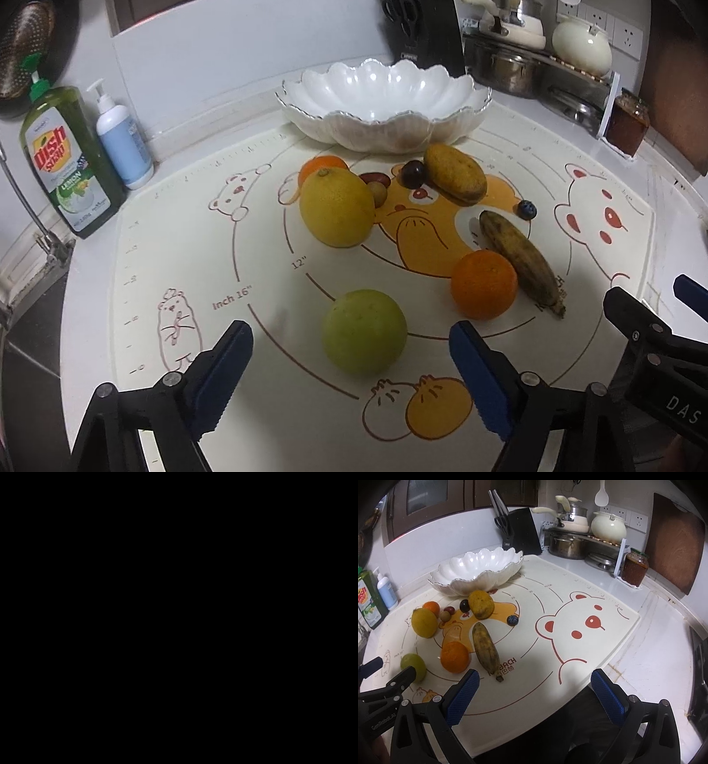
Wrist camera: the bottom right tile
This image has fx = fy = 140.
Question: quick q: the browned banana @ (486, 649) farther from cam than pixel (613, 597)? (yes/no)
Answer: no

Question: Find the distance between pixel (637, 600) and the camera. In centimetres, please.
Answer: From where the picture was taken, pixel (637, 600) is about 34.2 centimetres away.

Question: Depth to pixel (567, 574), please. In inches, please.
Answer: Looking through the camera, pixel (567, 574) is about 16.0 inches away.

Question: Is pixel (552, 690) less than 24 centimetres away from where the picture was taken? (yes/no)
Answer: yes

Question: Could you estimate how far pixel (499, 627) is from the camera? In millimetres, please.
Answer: Pixel (499, 627) lies at roughly 237 millimetres from the camera.

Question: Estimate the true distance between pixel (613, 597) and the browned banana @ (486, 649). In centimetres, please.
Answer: The vector from pixel (613, 597) to the browned banana @ (486, 649) has a length of 34.7 centimetres.

